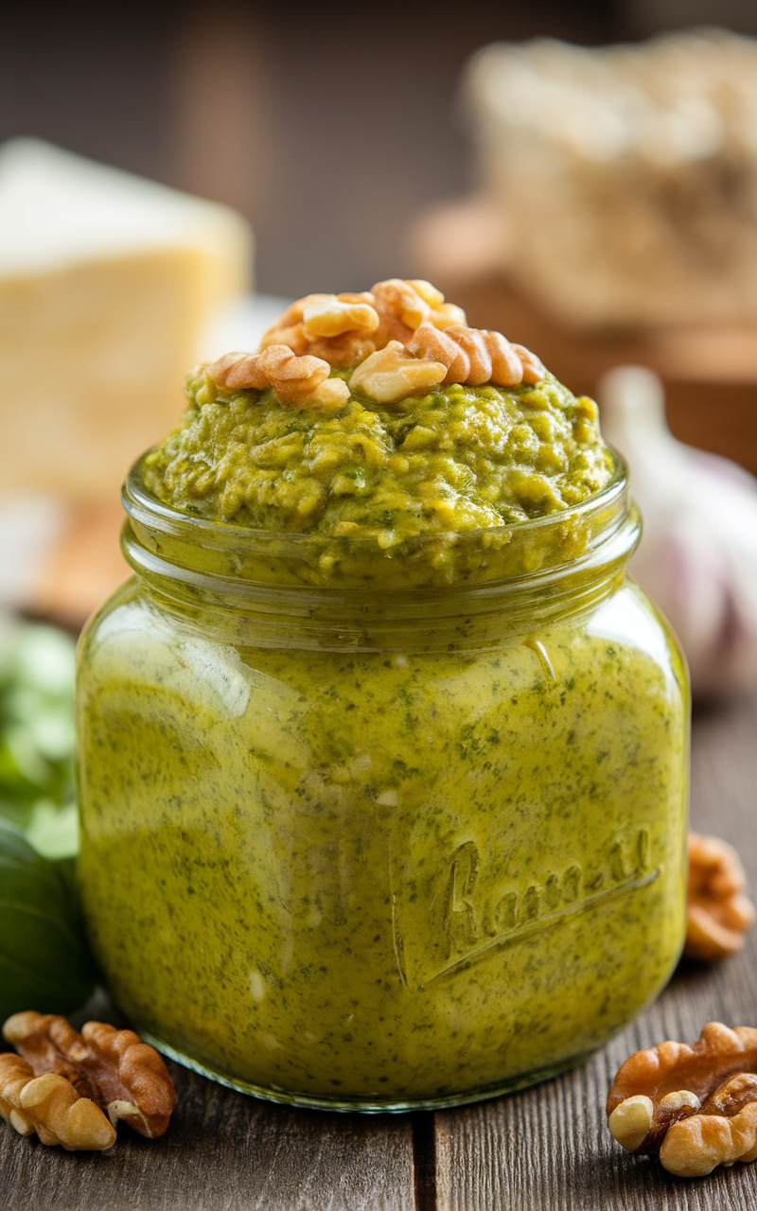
Question: Tell me the distance from the camera to the glass jar @ (383, 802).
Answer: 27 cm

Question: Tell me the distance from the camera to the walnut on wooden table @ (716, 900).
Answer: 35 cm

Question: Tell me the distance from the camera to point (276, 945).
Answer: 28 cm

Question: Tell me the distance from the camera to point (447, 1031).
Answer: 29 cm

Question: Tell me the distance from the camera to point (609, 526).
Answer: 29 cm

